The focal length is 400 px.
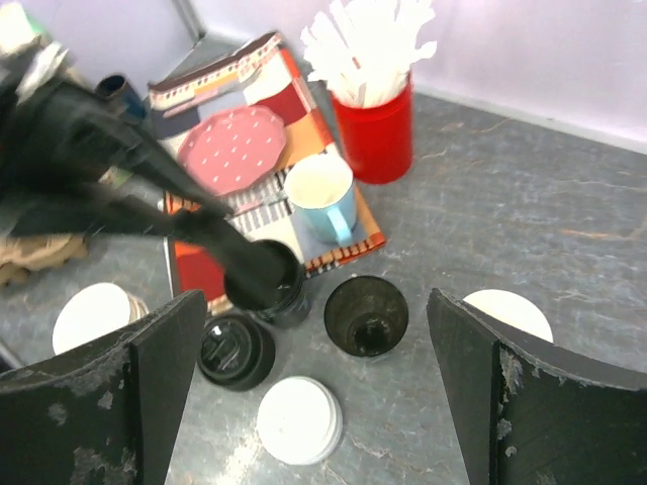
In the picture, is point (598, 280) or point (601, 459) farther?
point (598, 280)

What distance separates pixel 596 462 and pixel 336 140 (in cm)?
63.3

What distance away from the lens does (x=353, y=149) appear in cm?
55.3

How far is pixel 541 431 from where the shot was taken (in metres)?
0.075

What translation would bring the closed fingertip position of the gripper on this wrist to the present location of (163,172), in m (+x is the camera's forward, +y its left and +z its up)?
(0.055, 0.080, 0.058)

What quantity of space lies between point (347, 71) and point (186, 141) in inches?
13.85

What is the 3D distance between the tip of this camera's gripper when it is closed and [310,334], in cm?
37.6

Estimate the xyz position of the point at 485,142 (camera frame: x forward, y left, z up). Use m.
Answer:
(0.605, -0.252, 0.154)

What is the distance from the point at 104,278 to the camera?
2.036 feet

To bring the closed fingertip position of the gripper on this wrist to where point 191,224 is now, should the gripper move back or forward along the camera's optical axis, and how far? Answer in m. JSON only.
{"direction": "forward", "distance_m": 0.086}

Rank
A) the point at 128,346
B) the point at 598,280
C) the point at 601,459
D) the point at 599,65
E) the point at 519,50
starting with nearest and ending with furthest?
the point at 601,459, the point at 128,346, the point at 598,280, the point at 599,65, the point at 519,50

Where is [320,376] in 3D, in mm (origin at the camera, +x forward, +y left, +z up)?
(484, 1, -163)

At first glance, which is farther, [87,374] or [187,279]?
[187,279]

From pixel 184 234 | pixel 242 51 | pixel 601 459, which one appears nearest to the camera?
pixel 601 459

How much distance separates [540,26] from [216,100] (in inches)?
21.99

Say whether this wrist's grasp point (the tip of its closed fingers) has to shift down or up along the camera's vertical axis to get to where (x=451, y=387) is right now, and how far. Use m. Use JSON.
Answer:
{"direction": "down", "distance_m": 0.025}

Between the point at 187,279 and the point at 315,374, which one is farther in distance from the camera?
the point at 187,279

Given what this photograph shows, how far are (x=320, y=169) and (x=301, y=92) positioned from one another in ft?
0.949

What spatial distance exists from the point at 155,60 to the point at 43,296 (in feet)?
1.883

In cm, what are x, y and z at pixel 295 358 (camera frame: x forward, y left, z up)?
(50.1, 3.3, -14.6)

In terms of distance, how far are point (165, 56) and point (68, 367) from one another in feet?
3.286

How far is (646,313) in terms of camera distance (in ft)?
1.463

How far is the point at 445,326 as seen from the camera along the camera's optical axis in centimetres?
13.1

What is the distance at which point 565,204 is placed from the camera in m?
0.530

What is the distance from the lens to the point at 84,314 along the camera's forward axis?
1.393 feet

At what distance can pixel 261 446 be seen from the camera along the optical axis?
1.503 ft

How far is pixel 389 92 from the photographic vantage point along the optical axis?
1.508 feet
